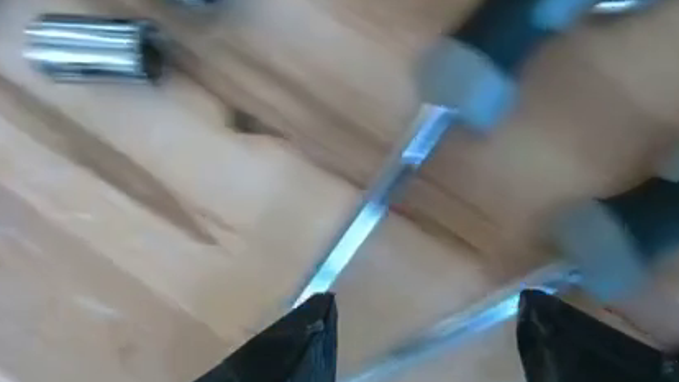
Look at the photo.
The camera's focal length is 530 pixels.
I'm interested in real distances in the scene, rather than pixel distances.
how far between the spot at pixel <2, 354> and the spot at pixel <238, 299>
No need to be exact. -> 0.07 meters
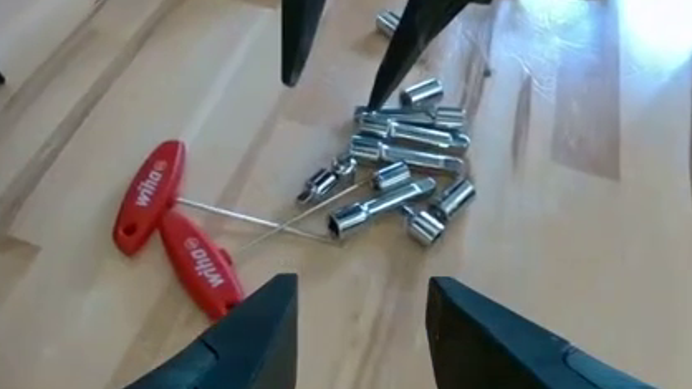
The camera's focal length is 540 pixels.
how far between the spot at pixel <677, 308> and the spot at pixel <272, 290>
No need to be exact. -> 0.29 meters
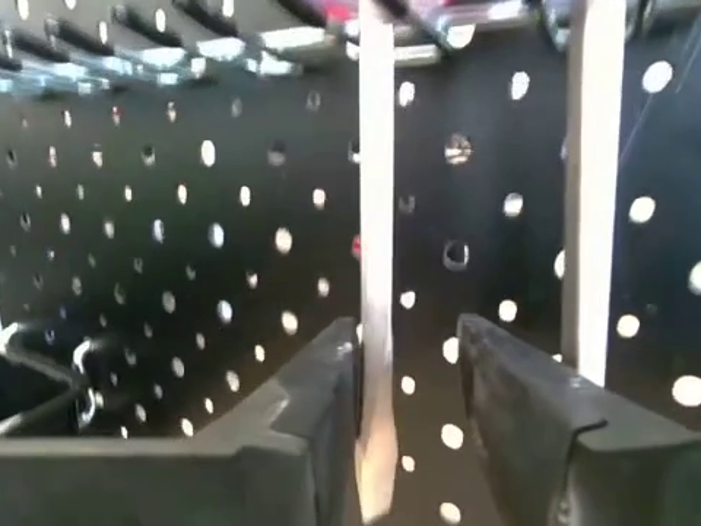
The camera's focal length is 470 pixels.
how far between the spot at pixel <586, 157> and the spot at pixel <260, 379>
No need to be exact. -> 0.11 meters
